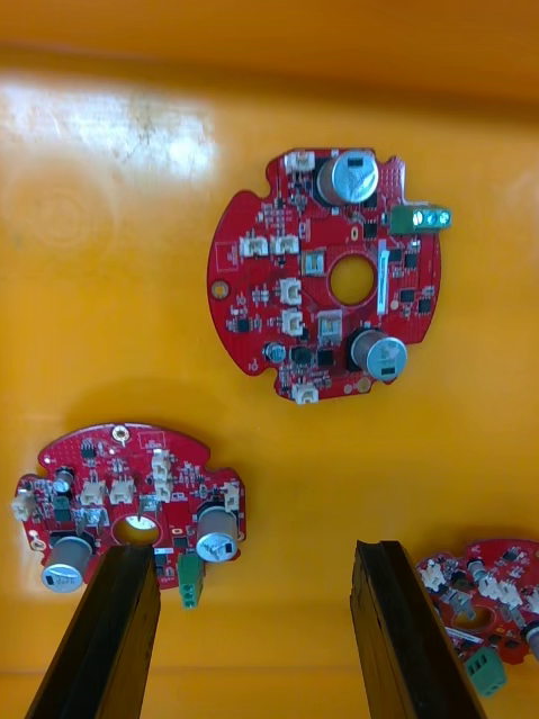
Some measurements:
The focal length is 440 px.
**Question:** between the point at (73, 430) and the point at (114, 78) which is further from camera
**Answer:** the point at (73, 430)

**Question:** Depth of the point at (144, 463) from the viewer? (Unit: inches)
**Answer:** 6.8 inches

**Question:** Quick one: depth of the point at (284, 315)? (Unit: inches)
**Answer:** 6.2 inches

**Question:** Measured from the camera, is the point at (263, 147) farther than the point at (113, 506)? (yes/no)
**Answer:** no

